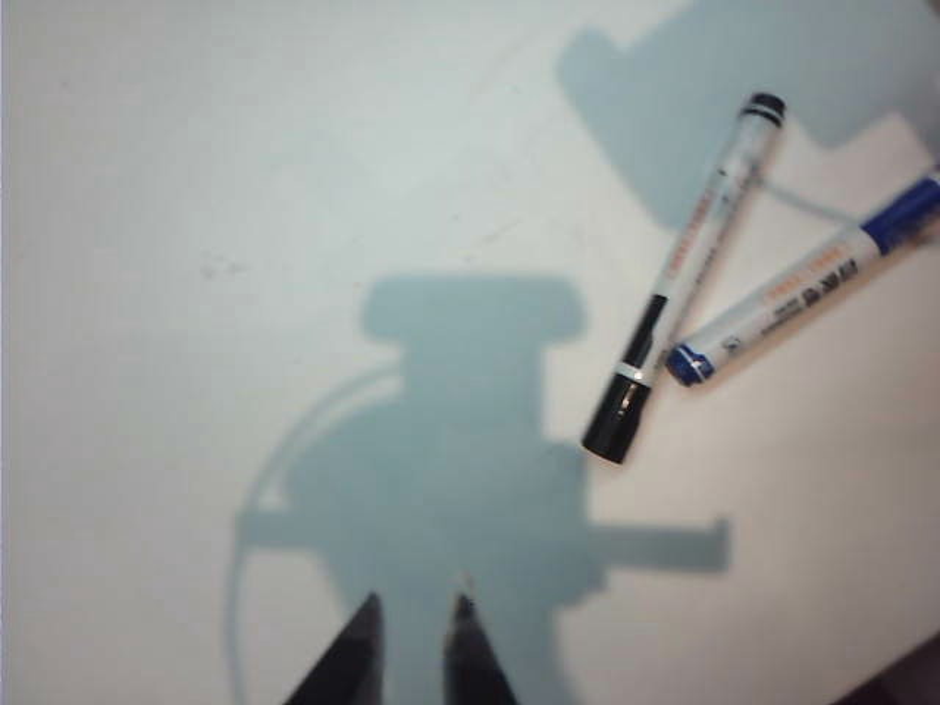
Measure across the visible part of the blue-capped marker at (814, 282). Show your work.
Physical size ≈ 1.5 cm
Endpoints: (799, 261), (824, 296)
Apparent size = √((824 - 799)² + (296 - 261)²) = 43 px
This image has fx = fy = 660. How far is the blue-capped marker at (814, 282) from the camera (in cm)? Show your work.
Depth = focal length × physical size / apparent size = 660 × 1.5 / 43 = 23.0 cm
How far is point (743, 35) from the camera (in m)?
0.256
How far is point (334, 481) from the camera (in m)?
0.282
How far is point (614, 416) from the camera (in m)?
0.248
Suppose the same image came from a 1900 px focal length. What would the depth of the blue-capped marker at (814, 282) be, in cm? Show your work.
Depth = focal length × physical size / apparent size = 1900 × 1.5 / 43 = 66.3 cm
